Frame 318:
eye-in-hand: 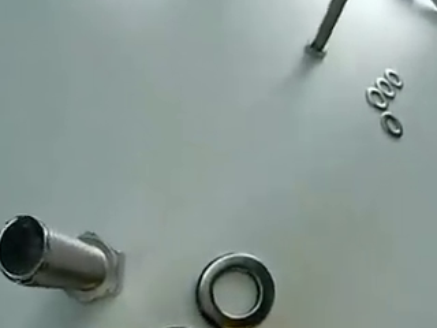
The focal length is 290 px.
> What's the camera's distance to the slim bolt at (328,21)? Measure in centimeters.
~16.9 centimetres
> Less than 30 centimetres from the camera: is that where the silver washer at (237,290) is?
yes
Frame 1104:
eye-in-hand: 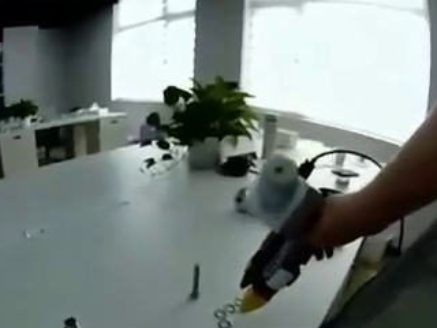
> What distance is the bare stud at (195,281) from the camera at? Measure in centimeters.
~40.1 centimetres
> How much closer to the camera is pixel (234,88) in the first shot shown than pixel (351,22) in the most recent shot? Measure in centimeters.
198.9 centimetres
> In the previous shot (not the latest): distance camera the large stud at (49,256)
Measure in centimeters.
~6.3 centimetres
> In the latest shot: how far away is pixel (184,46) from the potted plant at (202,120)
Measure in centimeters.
~272.5 centimetres
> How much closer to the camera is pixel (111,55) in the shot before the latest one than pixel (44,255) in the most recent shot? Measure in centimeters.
29.6 centimetres
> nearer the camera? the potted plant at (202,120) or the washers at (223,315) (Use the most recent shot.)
the washers
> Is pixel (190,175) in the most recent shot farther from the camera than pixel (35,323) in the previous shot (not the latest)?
yes
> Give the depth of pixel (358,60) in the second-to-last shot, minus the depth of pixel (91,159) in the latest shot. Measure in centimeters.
-100.3 centimetres
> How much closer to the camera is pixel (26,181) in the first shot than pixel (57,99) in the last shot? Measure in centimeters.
494.8 centimetres
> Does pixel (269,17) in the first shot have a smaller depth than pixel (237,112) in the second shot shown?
yes
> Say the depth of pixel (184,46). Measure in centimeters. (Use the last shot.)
~341.7 centimetres
